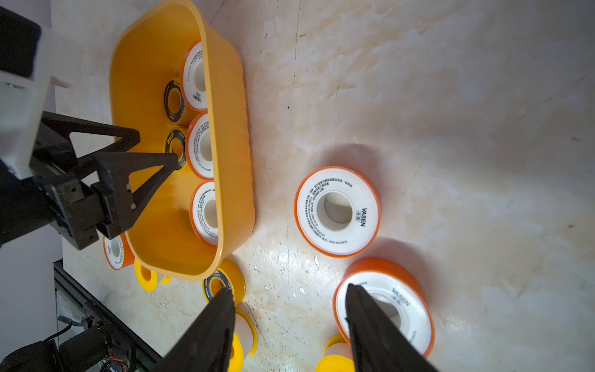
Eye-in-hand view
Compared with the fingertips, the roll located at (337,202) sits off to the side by 1.7 inches right.
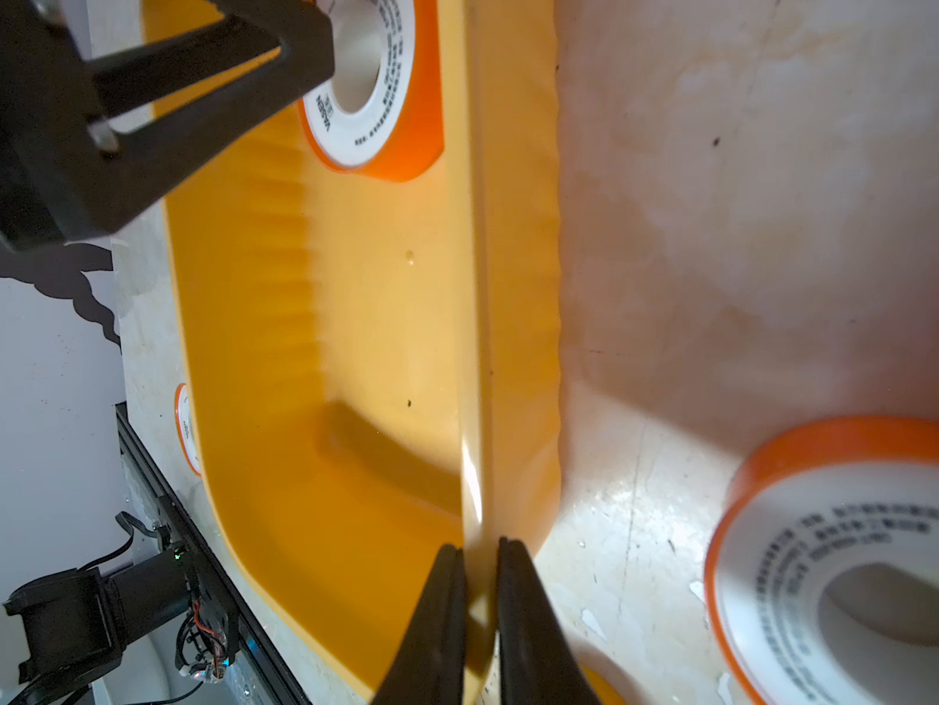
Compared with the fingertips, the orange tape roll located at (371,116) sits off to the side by 1.6 inches left.
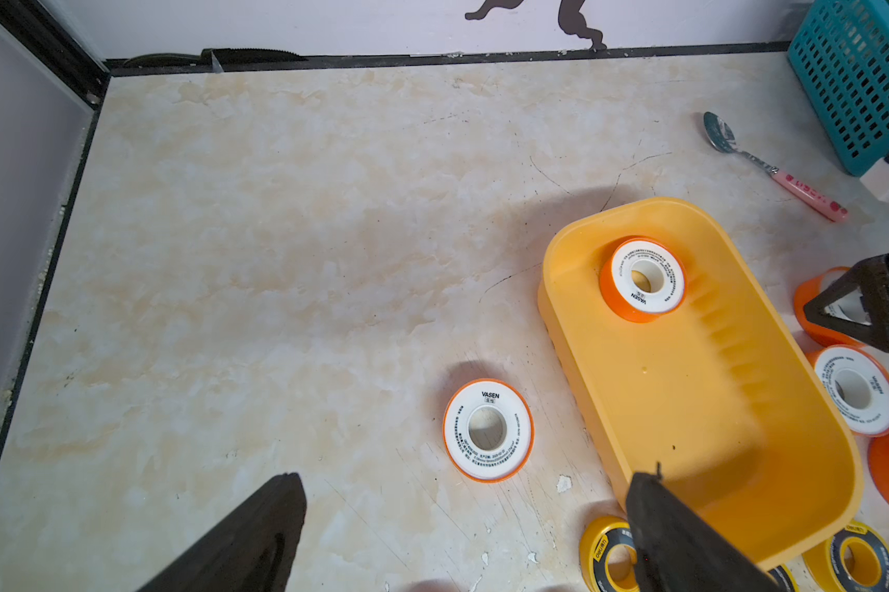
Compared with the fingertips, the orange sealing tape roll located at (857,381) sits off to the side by 13.5 inches right.
